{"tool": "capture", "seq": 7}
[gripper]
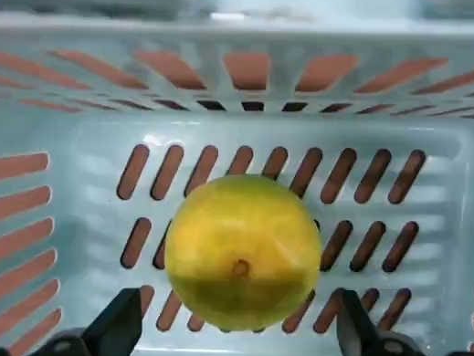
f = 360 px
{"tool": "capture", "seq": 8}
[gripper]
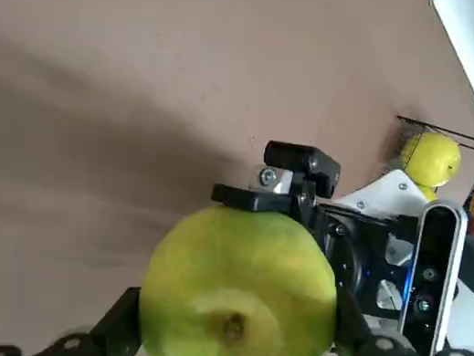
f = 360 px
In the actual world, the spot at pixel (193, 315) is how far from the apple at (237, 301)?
0.6 inches.

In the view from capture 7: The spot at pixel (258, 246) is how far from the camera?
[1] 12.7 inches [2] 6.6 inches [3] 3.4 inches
2

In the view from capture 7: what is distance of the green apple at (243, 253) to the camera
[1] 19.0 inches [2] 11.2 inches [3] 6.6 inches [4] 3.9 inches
3

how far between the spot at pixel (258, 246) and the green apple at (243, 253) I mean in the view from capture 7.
0.3 inches.

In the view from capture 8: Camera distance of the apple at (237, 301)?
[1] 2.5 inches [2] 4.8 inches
2

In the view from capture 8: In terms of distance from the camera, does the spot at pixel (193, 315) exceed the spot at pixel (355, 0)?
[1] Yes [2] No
2

